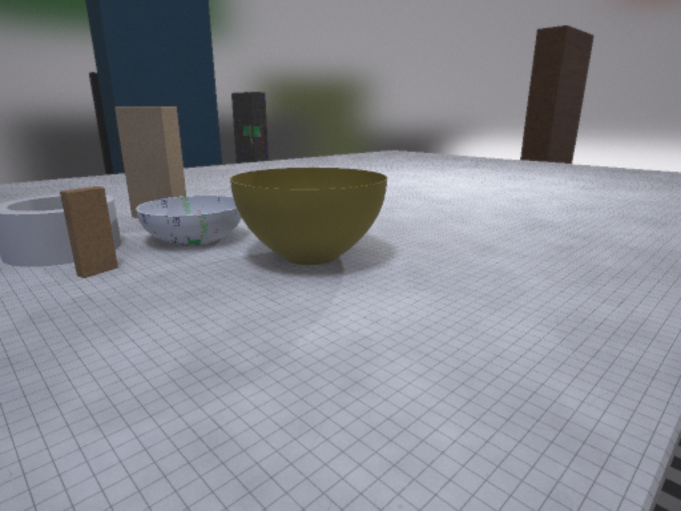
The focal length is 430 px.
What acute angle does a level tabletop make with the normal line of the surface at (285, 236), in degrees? 32 deg.
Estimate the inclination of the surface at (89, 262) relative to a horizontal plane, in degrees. 90 deg.
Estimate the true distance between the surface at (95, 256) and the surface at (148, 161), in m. 0.197 meters.
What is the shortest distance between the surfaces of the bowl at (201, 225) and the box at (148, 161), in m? 0.020 meters.
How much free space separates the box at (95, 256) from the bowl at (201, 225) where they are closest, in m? 0.045 meters.
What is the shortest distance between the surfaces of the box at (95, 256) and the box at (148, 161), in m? 0.147 meters.
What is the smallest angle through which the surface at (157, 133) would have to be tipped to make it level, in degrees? 89 deg.
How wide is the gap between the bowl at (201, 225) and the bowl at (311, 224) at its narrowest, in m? 0.026 meters.
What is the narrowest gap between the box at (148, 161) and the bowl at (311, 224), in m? 0.140 meters.
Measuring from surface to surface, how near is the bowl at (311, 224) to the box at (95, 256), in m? 0.103 meters.
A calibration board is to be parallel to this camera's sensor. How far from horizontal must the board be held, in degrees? 72 deg.
